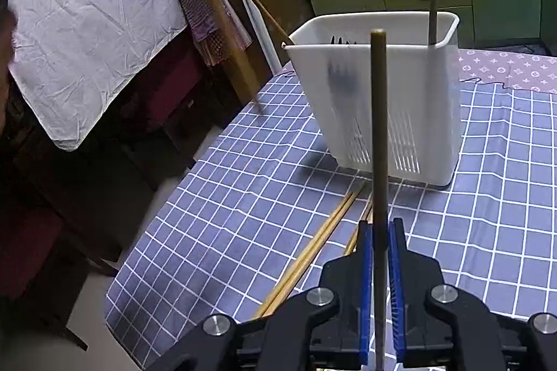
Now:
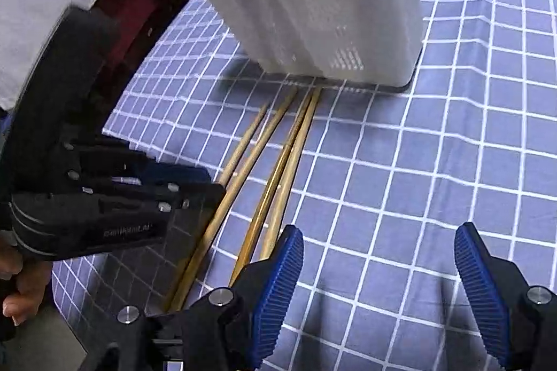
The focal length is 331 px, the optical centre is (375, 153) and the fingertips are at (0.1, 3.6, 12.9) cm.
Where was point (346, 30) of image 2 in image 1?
[414, 146]
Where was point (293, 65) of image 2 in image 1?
[367, 165]
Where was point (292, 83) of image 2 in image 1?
[362, 177]
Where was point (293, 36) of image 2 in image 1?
[373, 145]
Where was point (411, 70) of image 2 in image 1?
[451, 174]
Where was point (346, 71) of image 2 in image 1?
[407, 173]
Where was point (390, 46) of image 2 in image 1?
[440, 159]
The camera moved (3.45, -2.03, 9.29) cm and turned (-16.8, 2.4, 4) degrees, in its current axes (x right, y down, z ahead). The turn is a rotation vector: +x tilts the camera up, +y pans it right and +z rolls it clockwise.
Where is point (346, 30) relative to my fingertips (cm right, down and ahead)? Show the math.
Match in image 1: (414, 146)
Lens distortion: small
Without the rotation = (414, 146) rotated by (16.8, -2.4, -4) degrees = (397, 43)
Shift in x = 397 - 346 = 51 px
Pixels from centre = 397 - 375 = 22 px
Depth = (focal length × move right - pixels from centre × move ahead) / shift = (331 × 3.45 - 22 × 9.29) / 51 = (1141.95 - 204.38) / 51 = 937.57 / 51 = 18.4 cm
Right of the camera ≈ -1.7 cm
Down from the camera ≈ -7.2 cm
From the fingertips = (right, down, depth) - fingertips = (-1.7, -7.2, 18.4) - (0.1, 3.6, 12.9) = (-1.8, -10.8, 5.5) cm
Would the fingertips close on that exact spot? no
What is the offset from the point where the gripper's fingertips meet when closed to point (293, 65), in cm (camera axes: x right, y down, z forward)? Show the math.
Match in image 1: (367, 165)
Lens distortion: small
Without the rotation = (367, 165) rotated by (16.8, -2.4, -4) degrees = (350, 67)
Shift in x = 350 - 293 = 57 px
Pixels from centre = 350 - 375 = -25 px
Depth = (focal length × move right - pixels from centre × move ahead) / shift = (331 × 3.45 - (-25) × 9.29) / 57 = (1141.95 - (-232.25)) / 57 = 1374.2 / 57 = 24.1 cm
Right of the camera ≈ -6.2 cm
Down from the camera ≈ -6.7 cm
From the fingertips = (right, down, depth) - fingertips = (-6.2, -6.7, 24.1) - (0.1, 3.6, 12.9) = (-6.3, -10.3, 11.2) cm
Would the fingertips close on that exact spot? no
